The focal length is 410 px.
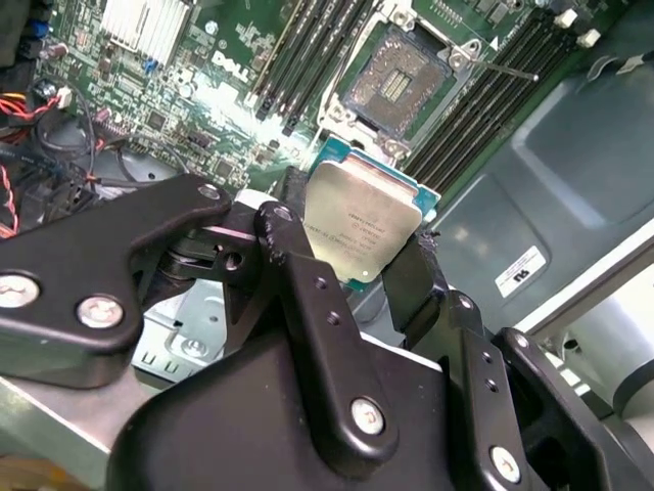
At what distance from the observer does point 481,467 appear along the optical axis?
65 mm

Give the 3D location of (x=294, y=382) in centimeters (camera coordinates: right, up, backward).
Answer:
(-0.5, -2.4, -7.0)

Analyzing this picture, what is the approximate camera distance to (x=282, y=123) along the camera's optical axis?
0.957 ft

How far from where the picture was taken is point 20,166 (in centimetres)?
25.7

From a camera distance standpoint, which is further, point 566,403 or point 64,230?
point 566,403

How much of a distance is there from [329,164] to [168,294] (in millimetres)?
65

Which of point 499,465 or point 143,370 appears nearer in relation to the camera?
point 499,465

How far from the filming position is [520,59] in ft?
0.857

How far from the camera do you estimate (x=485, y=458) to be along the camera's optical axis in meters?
0.067

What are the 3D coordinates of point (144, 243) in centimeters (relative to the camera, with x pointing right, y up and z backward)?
(-3.5, 0.0, -7.8)

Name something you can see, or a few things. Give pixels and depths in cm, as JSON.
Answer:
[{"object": "green motherboard", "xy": [185, 114], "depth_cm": 29.1}]

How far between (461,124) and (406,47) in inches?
2.63

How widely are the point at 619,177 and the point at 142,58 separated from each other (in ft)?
0.962

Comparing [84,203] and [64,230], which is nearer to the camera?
[64,230]

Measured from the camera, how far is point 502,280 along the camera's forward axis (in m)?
0.231

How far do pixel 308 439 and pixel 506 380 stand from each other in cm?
5.2

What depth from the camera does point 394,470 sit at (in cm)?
6.5

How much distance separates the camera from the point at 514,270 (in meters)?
0.226
